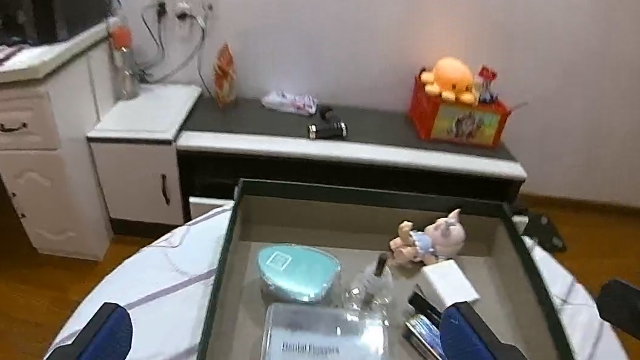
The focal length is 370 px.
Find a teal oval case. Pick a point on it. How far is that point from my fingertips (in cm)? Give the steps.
Where the fingertips would meet: pixel (281, 295), depth ≈ 13.1 cm
Teal oval case: pixel (297, 275), depth ≈ 29.2 cm
Forward = object depth − fingertip depth = 29.2 − 13.1 = 16.1 cm
Right of the fingertips ≈ 1.2 cm
Down from the fingertips ≈ 2.7 cm
Straight-line distance = √(forward² + right² + down²) = √(16.1² + 1.2² + 2.7²) = 16.4 cm
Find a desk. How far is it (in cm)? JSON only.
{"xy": [7, 71], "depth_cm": 75.5}
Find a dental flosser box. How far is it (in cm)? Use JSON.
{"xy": [322, 351], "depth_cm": 24.0}
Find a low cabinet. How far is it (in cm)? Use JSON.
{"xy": [352, 144], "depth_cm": 114.7}
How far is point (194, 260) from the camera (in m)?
0.34
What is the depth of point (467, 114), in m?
1.15
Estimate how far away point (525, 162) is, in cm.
148.9
